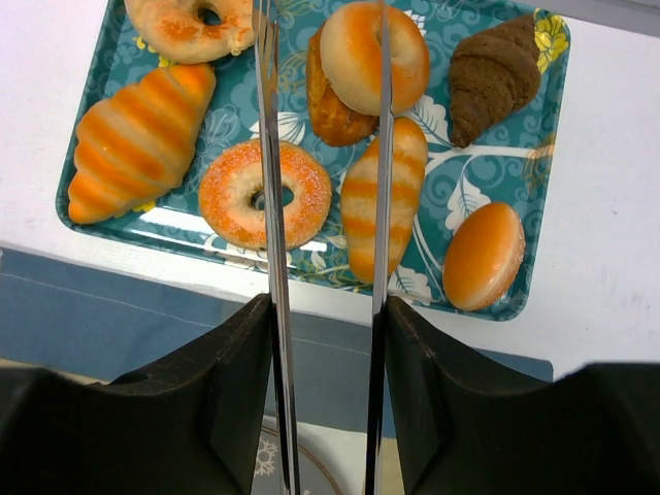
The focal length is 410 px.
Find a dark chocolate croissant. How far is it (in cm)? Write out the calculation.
Location: (493, 71)
Edges: (449, 82), (539, 79)
Apparent size = sqrt((539 - 449)^2 + (82 - 79)^2) = 90 px
Real size: about 6.4 cm
Distance from the camera = focal length * real size / apparent size = 410 * 6.4 / 90 = 29.2 cm
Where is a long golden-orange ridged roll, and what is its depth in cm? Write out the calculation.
Location: (134, 154)
Edges: (71, 182), (209, 103)
Apparent size = sqrt((209 - 71)^2 + (182 - 103)^2) = 159 px
Real size: about 11.6 cm
Distance from the camera = focal length * real size / apparent size = 410 * 11.6 / 159 = 29.9 cm
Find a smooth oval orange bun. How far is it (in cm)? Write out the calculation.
Location: (487, 246)
Edges: (459, 307), (509, 206)
Apparent size = sqrt((509 - 459)^2 + (307 - 206)^2) = 113 px
Real size: about 8.2 cm
Distance from the camera = focal length * real size / apparent size = 410 * 8.2 / 113 = 29.8 cm
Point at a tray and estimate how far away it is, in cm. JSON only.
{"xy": [505, 167], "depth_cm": 33.9}
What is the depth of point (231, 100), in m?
0.329
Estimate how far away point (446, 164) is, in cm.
33.6
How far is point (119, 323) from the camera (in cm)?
31.3
